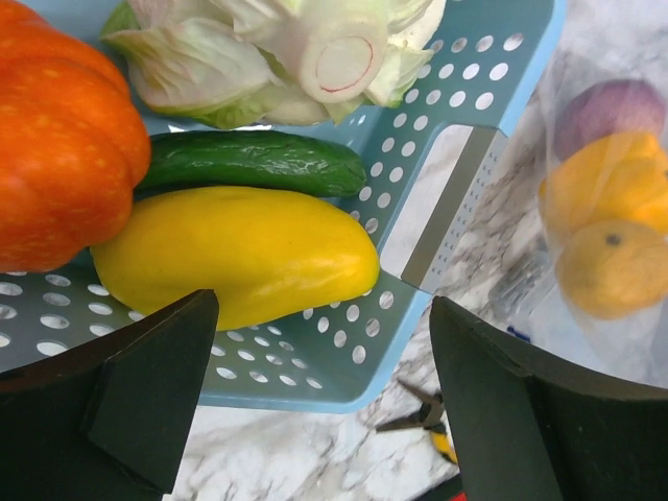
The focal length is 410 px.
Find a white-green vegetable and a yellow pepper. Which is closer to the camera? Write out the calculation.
White-green vegetable: at (223, 63), depth ≈ 13.1 cm
Yellow pepper: at (277, 253), depth ≈ 15.7 cm
Depths: 13.1 < 15.7
Closer: white-green vegetable
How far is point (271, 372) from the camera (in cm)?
17.8
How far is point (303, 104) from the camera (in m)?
0.143
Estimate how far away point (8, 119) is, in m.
0.104
